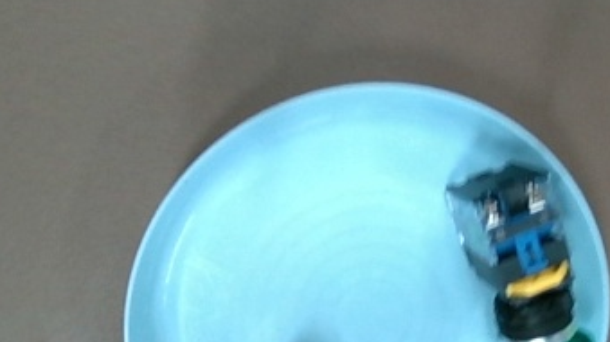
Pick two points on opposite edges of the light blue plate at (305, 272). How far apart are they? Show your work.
Physical span ≈ 18.3 cm
Edges: (126, 315), (609, 315)
Apparent span = 609 − 126 = 483 px
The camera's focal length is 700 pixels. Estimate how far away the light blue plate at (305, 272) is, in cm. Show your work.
Depth = focal length × physical span ÷ apparent span = 700 × 18.3 ÷ 483 = 26.5 cm
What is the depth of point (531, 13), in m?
0.264
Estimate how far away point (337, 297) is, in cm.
27.6
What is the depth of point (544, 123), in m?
0.274
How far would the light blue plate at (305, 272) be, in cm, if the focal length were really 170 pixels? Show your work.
Depth = focal length × physical span ÷ apparent span = 170 × 18.3 ÷ 483 = 6.4 cm
